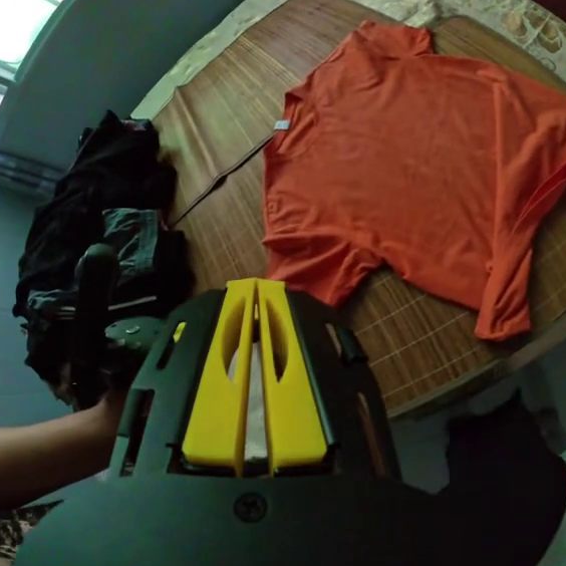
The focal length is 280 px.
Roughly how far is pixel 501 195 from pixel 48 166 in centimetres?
251.1

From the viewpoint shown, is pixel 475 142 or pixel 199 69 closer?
pixel 475 142

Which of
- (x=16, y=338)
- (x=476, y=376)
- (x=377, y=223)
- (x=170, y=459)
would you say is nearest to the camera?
(x=170, y=459)

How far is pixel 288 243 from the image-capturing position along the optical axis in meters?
0.558

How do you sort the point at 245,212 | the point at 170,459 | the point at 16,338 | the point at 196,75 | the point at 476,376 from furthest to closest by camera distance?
the point at 16,338 → the point at 196,75 → the point at 245,212 → the point at 476,376 → the point at 170,459

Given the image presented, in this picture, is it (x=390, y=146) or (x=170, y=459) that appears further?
(x=390, y=146)

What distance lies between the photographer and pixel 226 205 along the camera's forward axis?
2.234 ft

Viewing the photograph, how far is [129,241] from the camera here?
66.1 cm

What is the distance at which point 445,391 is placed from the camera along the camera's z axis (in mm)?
396

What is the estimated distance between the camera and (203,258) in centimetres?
69.3

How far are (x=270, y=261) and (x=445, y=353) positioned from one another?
0.380 meters

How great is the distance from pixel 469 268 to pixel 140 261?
69.6cm

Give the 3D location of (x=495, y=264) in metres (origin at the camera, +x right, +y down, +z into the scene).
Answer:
(0.338, -0.032, 0.373)

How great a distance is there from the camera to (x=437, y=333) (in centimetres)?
42.3

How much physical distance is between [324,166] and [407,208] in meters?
0.201

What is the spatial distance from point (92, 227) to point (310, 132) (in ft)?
2.047

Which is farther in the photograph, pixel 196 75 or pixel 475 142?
pixel 196 75

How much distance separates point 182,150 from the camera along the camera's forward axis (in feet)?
2.662

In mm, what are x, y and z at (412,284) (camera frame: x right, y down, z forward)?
(223, 1, 451)

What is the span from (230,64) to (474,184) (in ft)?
2.822

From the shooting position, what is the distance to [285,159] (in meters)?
0.617

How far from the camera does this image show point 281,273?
21.64 inches

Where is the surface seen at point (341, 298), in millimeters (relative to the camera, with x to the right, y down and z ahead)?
(105, 27, 493)
